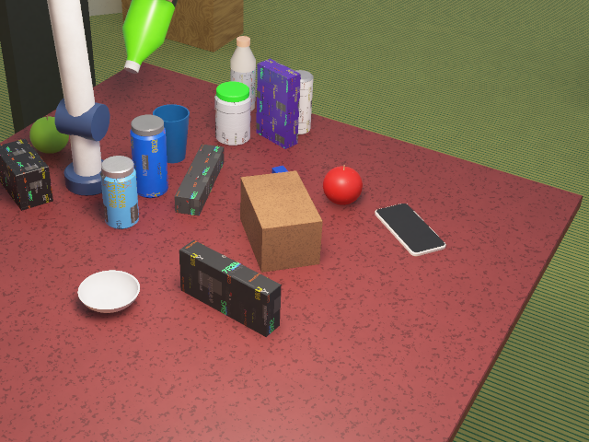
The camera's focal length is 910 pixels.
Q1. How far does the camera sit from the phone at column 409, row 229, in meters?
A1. 1.7 m

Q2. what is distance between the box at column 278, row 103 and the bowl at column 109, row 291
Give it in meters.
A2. 0.6 m

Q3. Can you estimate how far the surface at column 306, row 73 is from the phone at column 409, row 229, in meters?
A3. 0.4 m

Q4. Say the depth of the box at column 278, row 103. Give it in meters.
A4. 1.9 m

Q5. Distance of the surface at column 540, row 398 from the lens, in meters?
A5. 2.4 m

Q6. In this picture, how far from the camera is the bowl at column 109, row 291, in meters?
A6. 1.5 m

